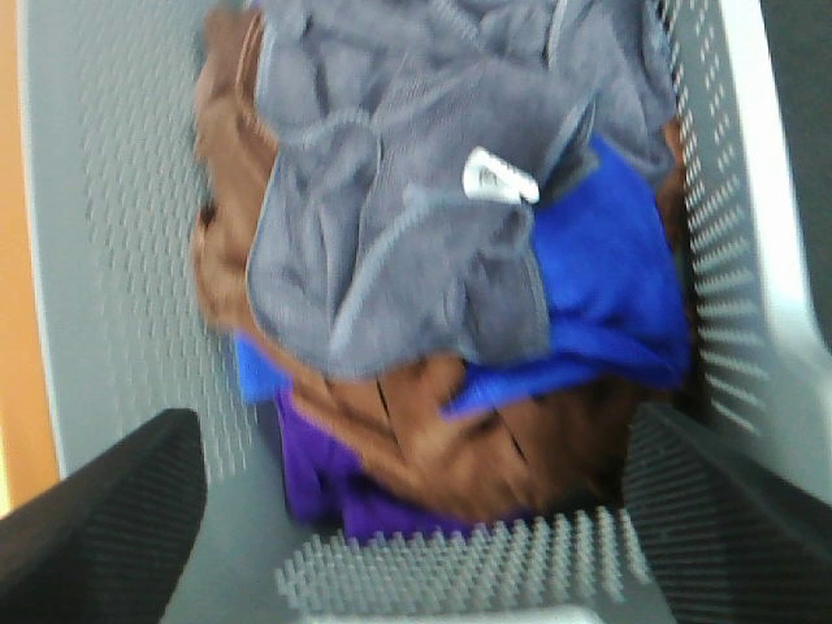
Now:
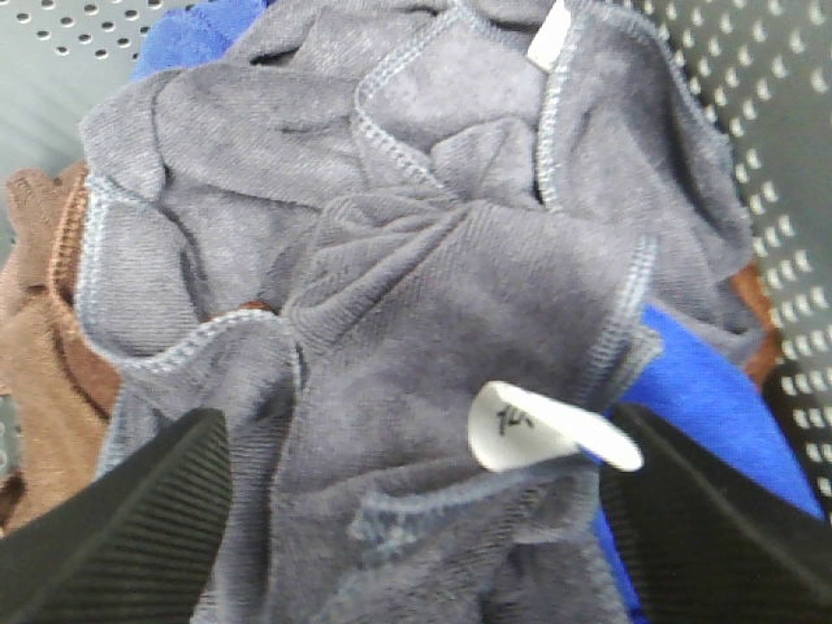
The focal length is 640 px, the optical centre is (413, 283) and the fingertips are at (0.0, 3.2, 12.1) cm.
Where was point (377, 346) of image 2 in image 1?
[425, 139]
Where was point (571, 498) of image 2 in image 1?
[516, 228]
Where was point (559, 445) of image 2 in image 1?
[510, 195]
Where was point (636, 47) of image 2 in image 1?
out of view
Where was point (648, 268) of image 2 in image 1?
[583, 108]
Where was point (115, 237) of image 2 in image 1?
[277, 59]
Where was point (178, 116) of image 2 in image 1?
out of view
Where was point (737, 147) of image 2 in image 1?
[672, 40]
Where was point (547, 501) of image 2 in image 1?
[503, 226]
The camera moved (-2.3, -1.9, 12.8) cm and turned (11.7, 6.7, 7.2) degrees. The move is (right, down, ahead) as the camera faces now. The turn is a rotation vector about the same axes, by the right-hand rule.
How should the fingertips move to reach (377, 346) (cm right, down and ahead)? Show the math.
Same point in image 1: (425, 139)
Lens distortion: small
With the camera's turn undone = (425, 139) rotated by (-11.7, -6.7, -7.2) degrees = (341, 276)
Parallax in y = 276 − 346 = -70 px
Pixels from centre = 276 − 283 = -7 px
Depth = (focal length × move down − pixels from centre × move ahead) / parallax = (640 × (-1.9) − (-7) × 12.8) / (-70) = (-1216 − (-89.6)) / (-70) = -1126.4 / (-70) = 16.1 cm
Right of the camera = (x − centre x) × depth / focal length = (377 − 413) × 16.1 / 640 = -0.9 cm
Down from the camera = (y − centre y) × depth / focal length = (346 − 283) × 16.1 / 640 = 1.6 cm
From the fingertips = (right, down, depth) − fingertips = (-0.9, 1.6, 16.1) − (0.0, 3.2, 12.1) = (-0.9, -1.6, 4.0) cm
Would closing now pinch that exact spot? no
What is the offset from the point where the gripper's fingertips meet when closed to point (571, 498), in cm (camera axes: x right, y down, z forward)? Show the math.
Same point in image 1: (516, 228)
Lens distortion: small
With the camera's turn undone = (516, 228) rotated by (-11.7, -6.7, -7.2) degrees = (441, 351)
Parallax in y = 351 − 498 = -147 px
Pixels from centre = 351 − 283 = 68 px
Depth = (focal length × move down − pixels from centre × move ahead) / parallax = (640 × (-1.9) − 68 × 12.8) / (-147) = (-1216 − 870.4) / (-147) = -2086.4 / (-147) = 14.2 cm
Right of the camera = (x − centre x) × depth / focal length = (571 − 413) × 14.2 / 640 = 3.5 cm
Down from the camera = (y − centre y) × depth / focal length = (498 − 283) × 14.2 / 640 = 4.8 cm
From the fingertips = (right, down, depth) − fingertips = (3.5, 4.8, 14.2) − (0.0, 3.2, 12.1) = (3.5, 1.6, 2.1) cm
Would closing now pinch that exact spot? no
